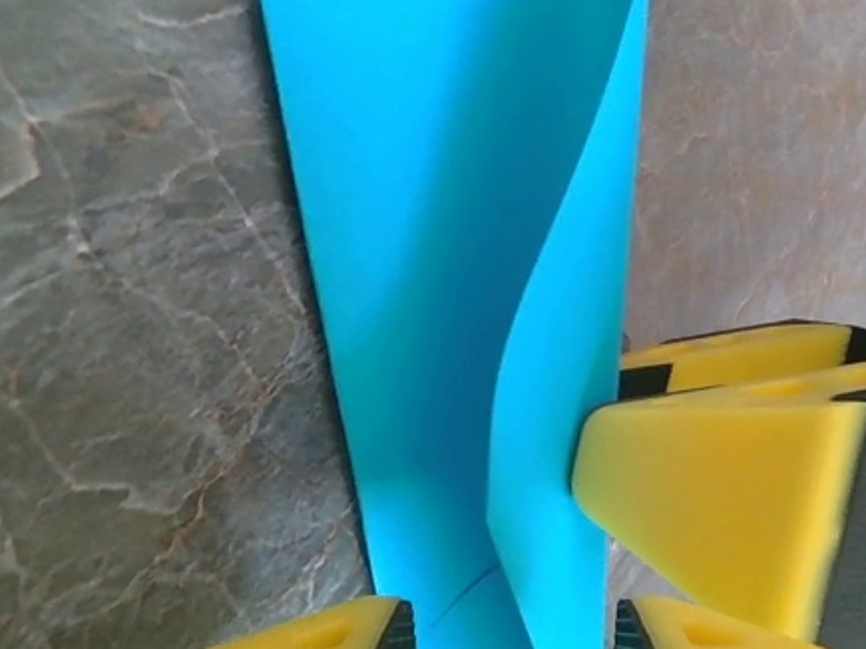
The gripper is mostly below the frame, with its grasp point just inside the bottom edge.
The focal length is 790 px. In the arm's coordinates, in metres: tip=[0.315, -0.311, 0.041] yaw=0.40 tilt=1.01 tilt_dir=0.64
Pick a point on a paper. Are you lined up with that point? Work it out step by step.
Paper: at (458, 84)
Where the gripper would land if lowered vertically: (348, 566)
Gap right in the picture ≈ 0.023 m
Gap up in the picture ≈ 0.064 m
Picture right, in the arm's axes = (cos(yaw), sin(yaw)) = (cos(0.40), sin(0.40)) = (0.921, 0.389)
Picture up, in the arm's axes = (-sin(yaw), cos(yaw)) = (-0.389, 0.921)
Move = gap right × picture right + gap up × picture up = 0.023 × (0.921, 0.389) + 0.064 × (-0.389, 0.921) = (-0.004, 0.068) m
New position = tip + move = (0.315, -0.311) + (-0.004, 0.068) = (0.311, -0.243) m
Length of the move = √((-0.004)² + 0.068²) = 0.068 m
Lined up (within 0.02 m)? 0.068 ≥ 0.02, so no
